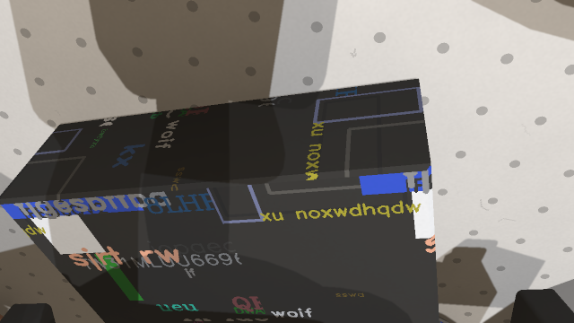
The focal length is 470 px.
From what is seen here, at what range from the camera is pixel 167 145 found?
94 mm

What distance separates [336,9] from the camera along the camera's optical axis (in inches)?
3.37

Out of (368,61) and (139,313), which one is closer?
(368,61)

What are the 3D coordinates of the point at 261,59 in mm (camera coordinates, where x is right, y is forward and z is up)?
(-5, 95, 21)

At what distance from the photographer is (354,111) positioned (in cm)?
8.8

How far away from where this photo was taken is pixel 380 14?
0.09 m

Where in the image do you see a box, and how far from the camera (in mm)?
(243, 210), 85 mm

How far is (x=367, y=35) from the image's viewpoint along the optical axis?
0.289ft

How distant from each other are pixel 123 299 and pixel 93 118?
0.04m

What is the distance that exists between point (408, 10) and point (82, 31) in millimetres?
65

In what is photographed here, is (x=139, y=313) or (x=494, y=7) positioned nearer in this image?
(x=494, y=7)

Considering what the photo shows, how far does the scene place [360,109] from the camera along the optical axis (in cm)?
8.8

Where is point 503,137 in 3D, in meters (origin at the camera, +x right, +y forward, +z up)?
(0.046, 0.099, 0.005)

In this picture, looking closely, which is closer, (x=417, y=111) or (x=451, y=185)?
(x=417, y=111)

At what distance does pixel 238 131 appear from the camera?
0.303 feet

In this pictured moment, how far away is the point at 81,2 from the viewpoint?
0.300ft

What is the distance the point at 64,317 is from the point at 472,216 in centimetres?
15.5

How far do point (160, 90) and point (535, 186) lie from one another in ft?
0.29
